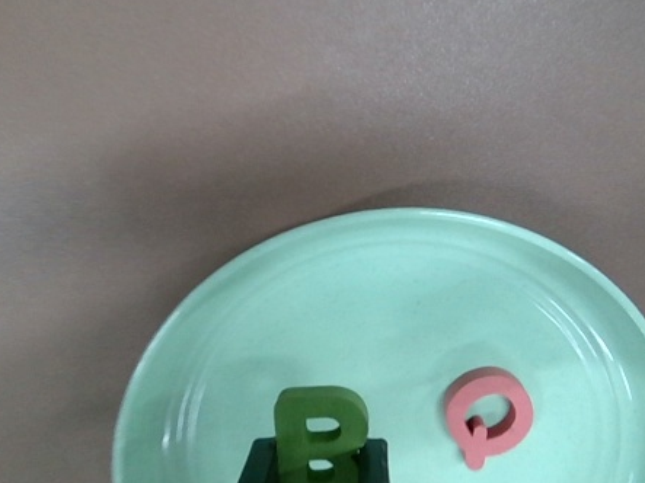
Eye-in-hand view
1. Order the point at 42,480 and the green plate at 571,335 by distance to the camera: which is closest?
green plate at 571,335
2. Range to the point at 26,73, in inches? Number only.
7.6
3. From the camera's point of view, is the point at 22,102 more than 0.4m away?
Nope.
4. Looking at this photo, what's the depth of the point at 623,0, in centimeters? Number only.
17.9
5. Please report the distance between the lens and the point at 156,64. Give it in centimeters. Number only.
19.0
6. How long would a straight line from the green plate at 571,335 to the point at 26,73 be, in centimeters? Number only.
20.6
